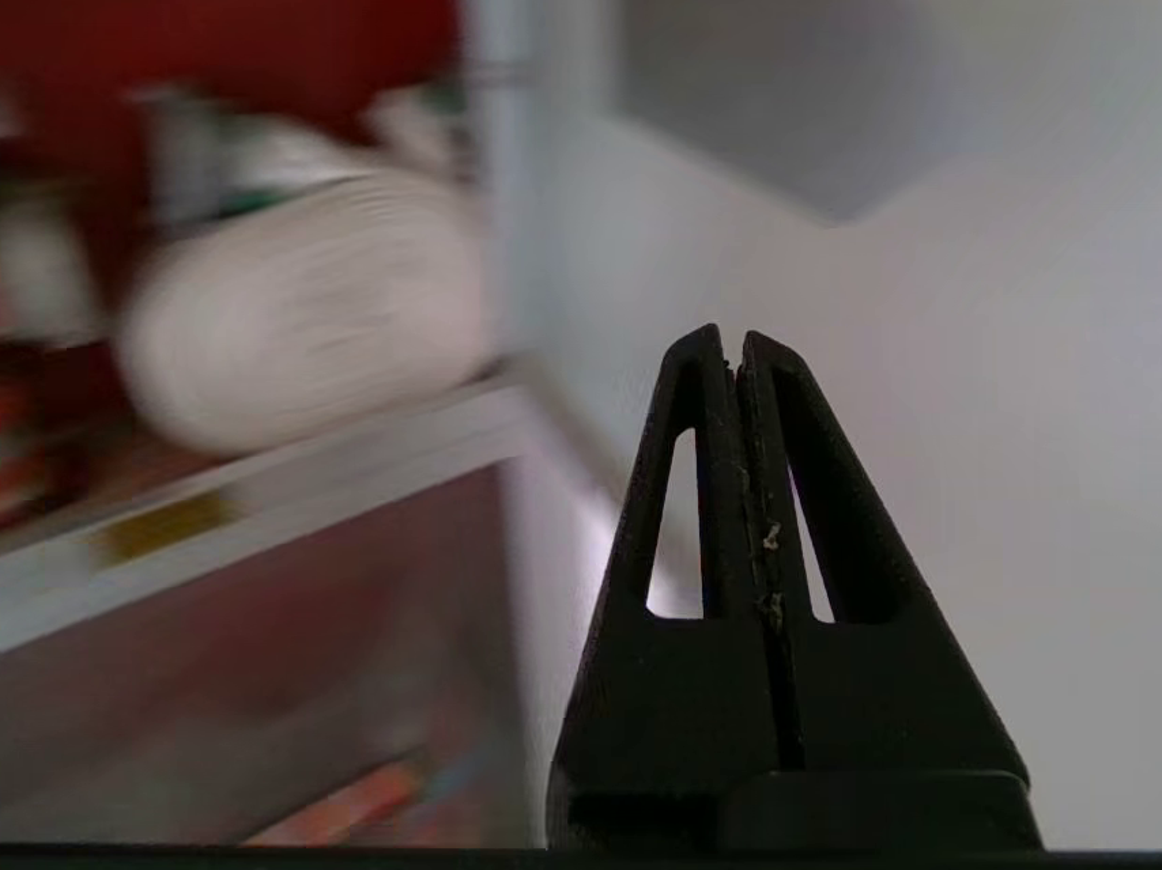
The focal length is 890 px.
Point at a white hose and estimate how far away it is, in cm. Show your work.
Location: (306, 317)
Endpoints: (126, 375), (480, 255)
Size in the image = √((480 − 126)² + (375 − 255)²) = 374 px
Physical size ≈ 28.2 cm
Depth = focal length × physical size / size in the image = 890 × 28.2 / 374 = 67.1 cm
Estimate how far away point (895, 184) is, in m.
0.358
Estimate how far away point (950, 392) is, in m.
0.362
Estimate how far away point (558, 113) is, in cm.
59.6
